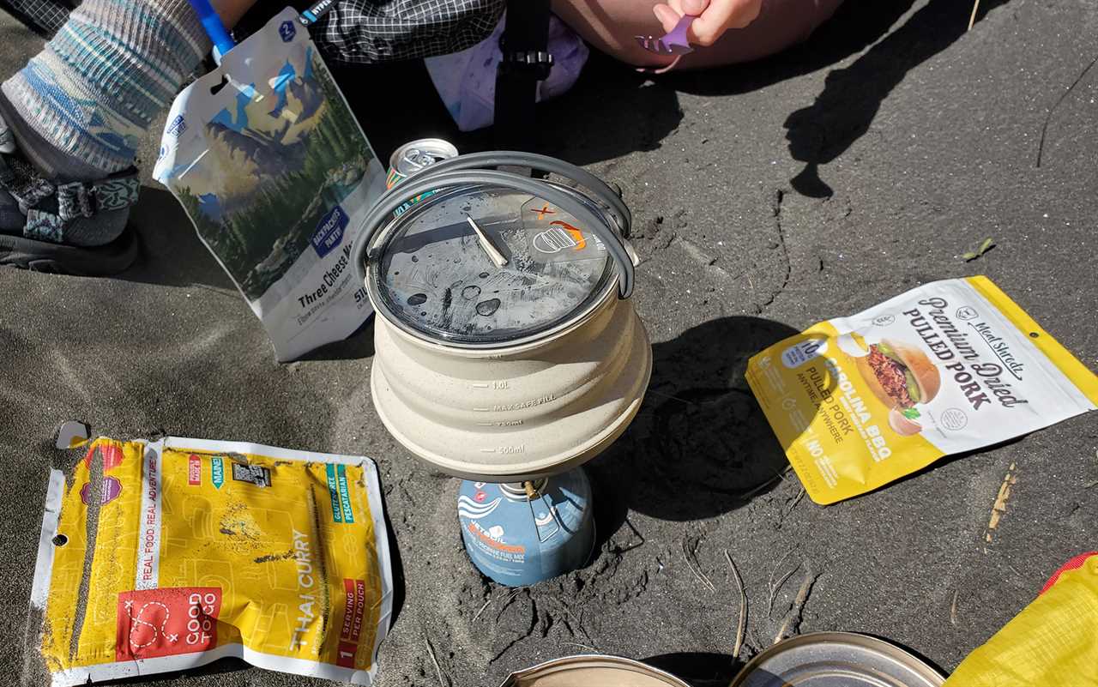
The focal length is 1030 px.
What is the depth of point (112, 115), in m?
0.84
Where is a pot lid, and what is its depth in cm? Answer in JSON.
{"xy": [487, 268], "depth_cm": 60.0}
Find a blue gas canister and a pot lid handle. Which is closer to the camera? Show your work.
Blue gas canister: at (527, 527), depth ≈ 71.4 cm
Pot lid handle: at (512, 183), depth ≈ 54.7 cm
Depths: 54.7 < 71.4
Closer to the camera: pot lid handle
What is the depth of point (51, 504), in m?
0.70
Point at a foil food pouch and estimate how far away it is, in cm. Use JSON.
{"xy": [212, 562], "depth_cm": 69.8}
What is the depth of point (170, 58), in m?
0.84
